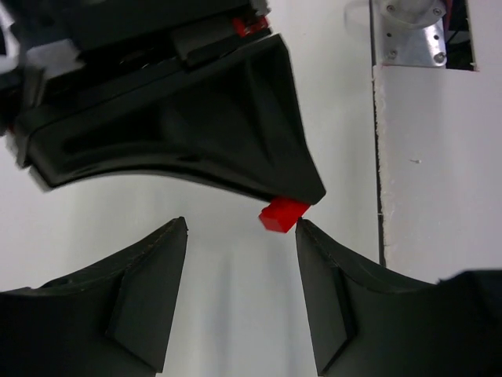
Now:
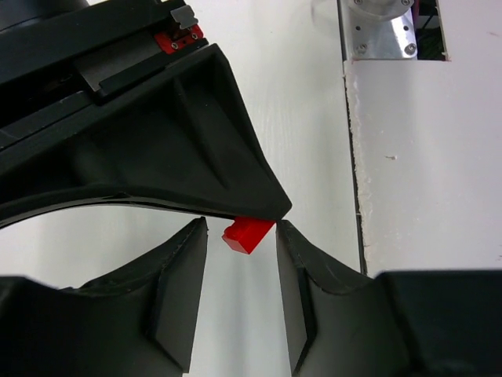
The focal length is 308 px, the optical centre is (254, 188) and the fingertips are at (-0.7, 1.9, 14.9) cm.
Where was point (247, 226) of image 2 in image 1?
[286, 207]
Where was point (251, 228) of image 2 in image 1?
[289, 209]
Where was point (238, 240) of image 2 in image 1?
[276, 219]
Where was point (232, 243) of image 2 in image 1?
[268, 222]
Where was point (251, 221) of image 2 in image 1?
[290, 202]
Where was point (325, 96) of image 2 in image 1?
[352, 99]
